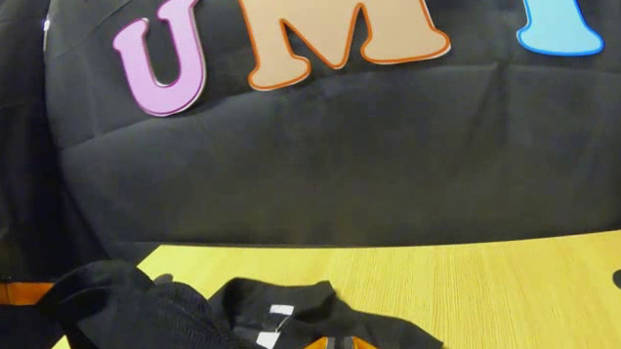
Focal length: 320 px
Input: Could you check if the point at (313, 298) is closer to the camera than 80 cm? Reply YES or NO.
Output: YES
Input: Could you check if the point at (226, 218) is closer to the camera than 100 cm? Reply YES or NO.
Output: YES
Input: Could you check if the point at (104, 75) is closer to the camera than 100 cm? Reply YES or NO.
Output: YES
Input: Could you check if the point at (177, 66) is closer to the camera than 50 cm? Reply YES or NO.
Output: NO
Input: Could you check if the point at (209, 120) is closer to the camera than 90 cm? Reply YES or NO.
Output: YES
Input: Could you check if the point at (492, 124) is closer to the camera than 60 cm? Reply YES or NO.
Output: YES
